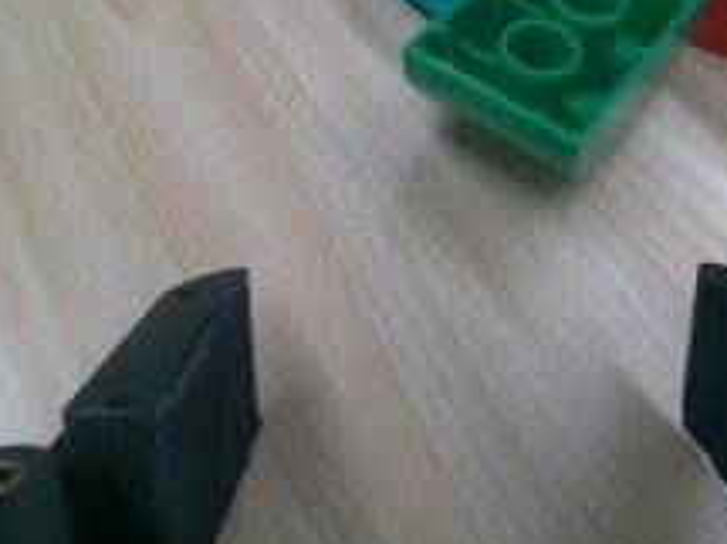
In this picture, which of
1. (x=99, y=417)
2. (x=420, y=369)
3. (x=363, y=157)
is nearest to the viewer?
(x=99, y=417)

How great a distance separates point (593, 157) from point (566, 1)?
29 millimetres

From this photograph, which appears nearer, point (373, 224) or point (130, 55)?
point (373, 224)

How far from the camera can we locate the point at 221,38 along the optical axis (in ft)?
0.485

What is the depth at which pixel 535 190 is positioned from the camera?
0.128m

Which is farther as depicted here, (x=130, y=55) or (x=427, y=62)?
(x=130, y=55)

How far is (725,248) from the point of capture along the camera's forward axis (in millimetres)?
122

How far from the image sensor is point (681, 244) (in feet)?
0.400

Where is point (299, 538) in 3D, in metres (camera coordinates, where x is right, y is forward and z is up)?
(-0.008, 0.100, -0.036)

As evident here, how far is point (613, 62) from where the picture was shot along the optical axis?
0.118 meters

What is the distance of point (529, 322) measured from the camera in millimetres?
115

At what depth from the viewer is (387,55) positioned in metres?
0.145

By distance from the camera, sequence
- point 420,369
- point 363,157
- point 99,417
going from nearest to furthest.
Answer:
point 99,417, point 420,369, point 363,157

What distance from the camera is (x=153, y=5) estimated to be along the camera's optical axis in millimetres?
153

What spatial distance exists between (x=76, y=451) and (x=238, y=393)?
0.022 m

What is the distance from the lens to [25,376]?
0.368 feet

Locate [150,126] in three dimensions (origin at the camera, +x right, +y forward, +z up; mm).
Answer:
(-38, 136, 27)

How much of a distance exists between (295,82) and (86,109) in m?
0.039

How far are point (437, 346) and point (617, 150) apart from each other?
52 millimetres

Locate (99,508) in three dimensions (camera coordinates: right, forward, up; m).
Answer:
(-0.022, 0.065, -0.020)

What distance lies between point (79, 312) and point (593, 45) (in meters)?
0.093

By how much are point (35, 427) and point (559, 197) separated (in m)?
0.090

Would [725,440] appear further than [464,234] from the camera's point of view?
No
